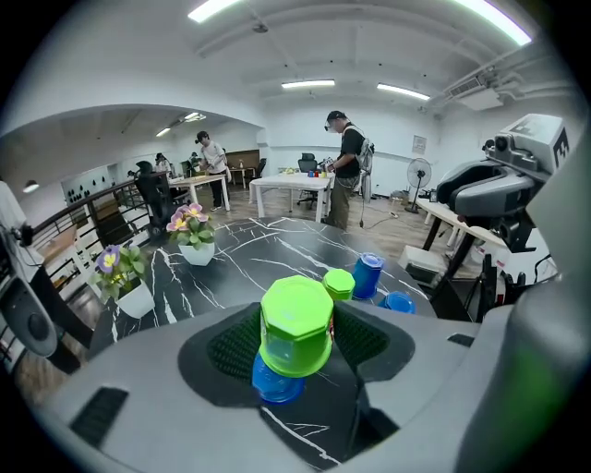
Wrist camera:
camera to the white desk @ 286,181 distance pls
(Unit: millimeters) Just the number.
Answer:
1436
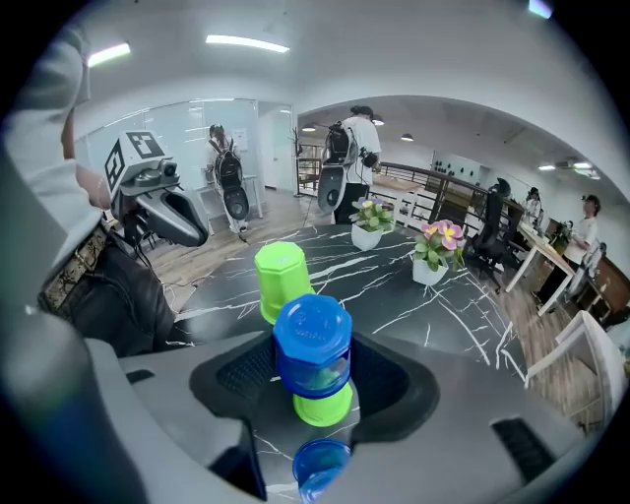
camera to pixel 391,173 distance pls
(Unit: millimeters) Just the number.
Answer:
2527
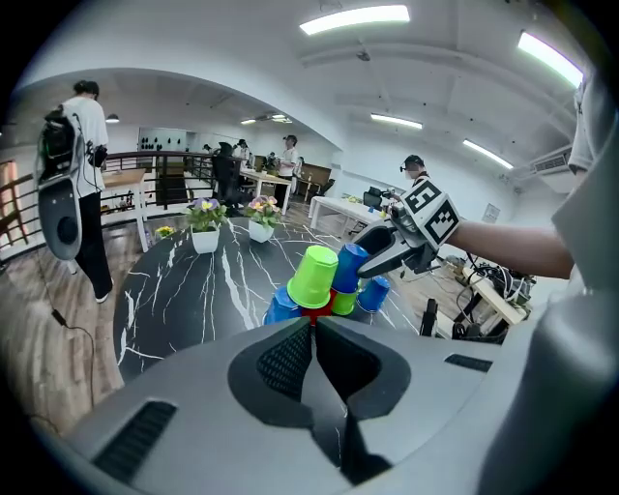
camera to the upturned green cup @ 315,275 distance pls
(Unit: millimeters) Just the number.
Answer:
197
